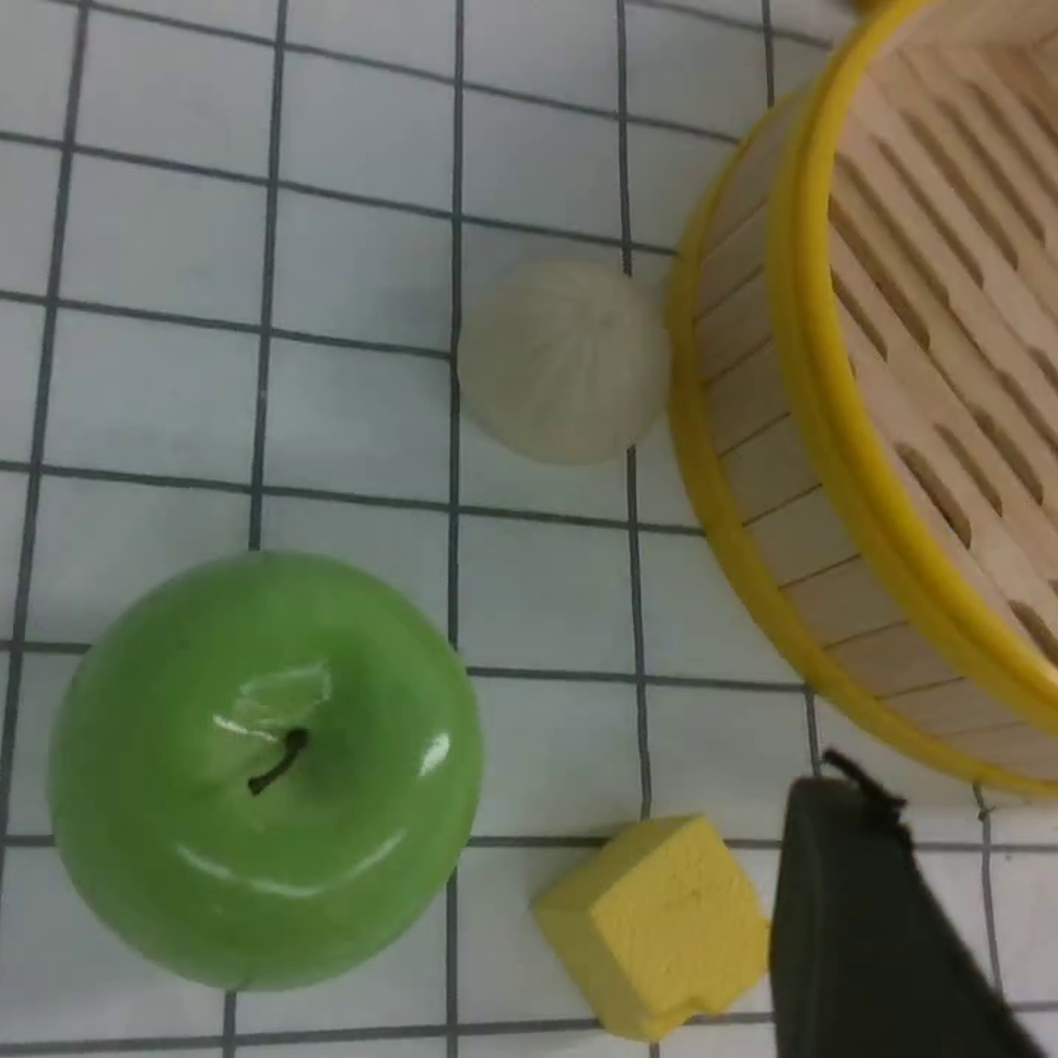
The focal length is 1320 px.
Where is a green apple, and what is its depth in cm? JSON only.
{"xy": [266, 766], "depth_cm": 22.0}
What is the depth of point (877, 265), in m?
0.347
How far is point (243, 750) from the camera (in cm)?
21.9
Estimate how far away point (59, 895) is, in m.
0.268
